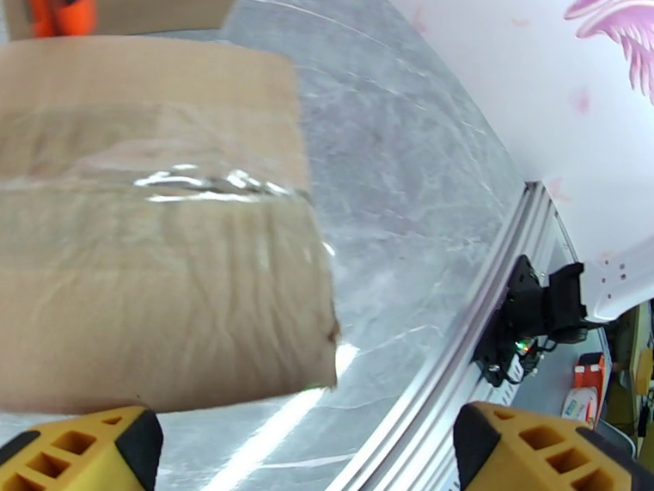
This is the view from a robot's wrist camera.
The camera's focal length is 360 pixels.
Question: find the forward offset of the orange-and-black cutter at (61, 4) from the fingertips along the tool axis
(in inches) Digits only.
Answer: 2.1

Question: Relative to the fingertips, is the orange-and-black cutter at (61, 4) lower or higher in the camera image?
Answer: higher

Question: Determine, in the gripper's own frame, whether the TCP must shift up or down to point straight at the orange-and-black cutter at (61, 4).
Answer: up

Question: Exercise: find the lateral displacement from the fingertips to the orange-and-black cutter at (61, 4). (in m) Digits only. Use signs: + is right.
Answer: -0.092

